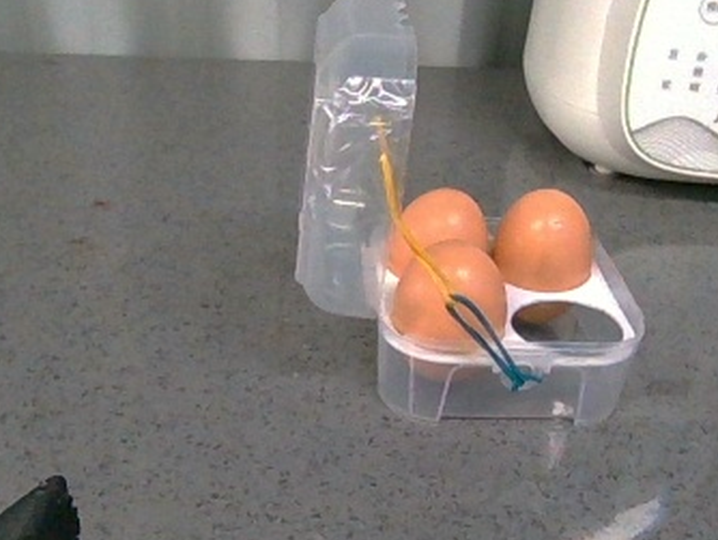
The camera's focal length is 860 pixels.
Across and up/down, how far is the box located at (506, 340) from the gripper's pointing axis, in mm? 48 millimetres right, 88 millimetres down
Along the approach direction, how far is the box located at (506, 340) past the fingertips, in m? 0.187 metres
